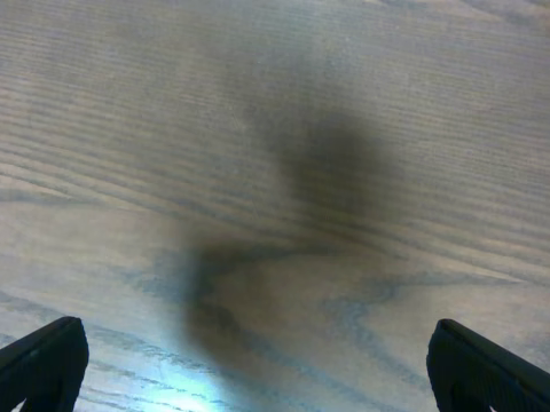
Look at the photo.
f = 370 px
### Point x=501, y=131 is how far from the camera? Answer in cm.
24.2

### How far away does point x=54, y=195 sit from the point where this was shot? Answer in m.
0.215

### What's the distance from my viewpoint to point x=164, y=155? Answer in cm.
22.6

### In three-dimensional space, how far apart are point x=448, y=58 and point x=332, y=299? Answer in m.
0.179

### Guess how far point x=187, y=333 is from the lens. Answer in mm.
199

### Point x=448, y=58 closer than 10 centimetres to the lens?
nope

